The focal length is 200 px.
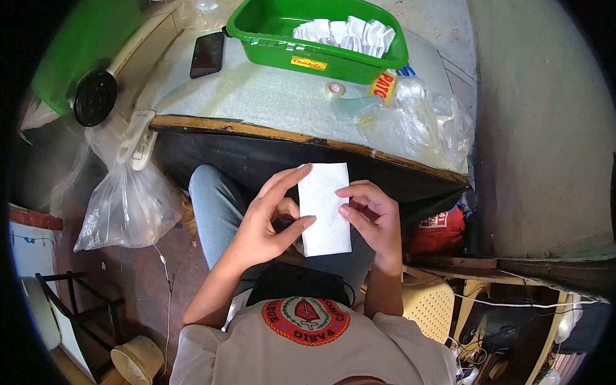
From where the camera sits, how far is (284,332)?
227mm

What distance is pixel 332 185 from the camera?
10.87 inches

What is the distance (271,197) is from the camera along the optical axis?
0.794 feet

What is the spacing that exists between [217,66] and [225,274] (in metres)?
0.447

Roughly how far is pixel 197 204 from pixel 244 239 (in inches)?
11.96

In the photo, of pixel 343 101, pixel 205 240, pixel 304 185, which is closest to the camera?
pixel 304 185

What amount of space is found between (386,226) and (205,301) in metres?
0.308

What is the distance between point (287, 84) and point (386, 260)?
0.398m

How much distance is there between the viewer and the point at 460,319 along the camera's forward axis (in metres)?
0.557

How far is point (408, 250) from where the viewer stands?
112.7cm

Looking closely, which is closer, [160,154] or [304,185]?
[304,185]

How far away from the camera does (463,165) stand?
0.413 meters

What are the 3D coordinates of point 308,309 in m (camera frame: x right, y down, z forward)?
(-0.001, 0.193, 0.295)

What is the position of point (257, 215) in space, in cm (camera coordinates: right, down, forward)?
(-6.2, 2.8, 24.0)

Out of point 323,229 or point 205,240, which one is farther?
point 205,240

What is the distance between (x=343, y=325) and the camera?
255 millimetres

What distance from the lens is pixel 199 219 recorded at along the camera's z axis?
467 mm

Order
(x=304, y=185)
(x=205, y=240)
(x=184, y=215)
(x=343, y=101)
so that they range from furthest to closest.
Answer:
(x=184, y=215) → (x=205, y=240) → (x=343, y=101) → (x=304, y=185)

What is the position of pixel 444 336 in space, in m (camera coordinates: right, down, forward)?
(0.501, 0.536, 0.476)

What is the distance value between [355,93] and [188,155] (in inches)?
17.85

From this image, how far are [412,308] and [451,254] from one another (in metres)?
0.746

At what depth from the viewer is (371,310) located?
34.8 centimetres
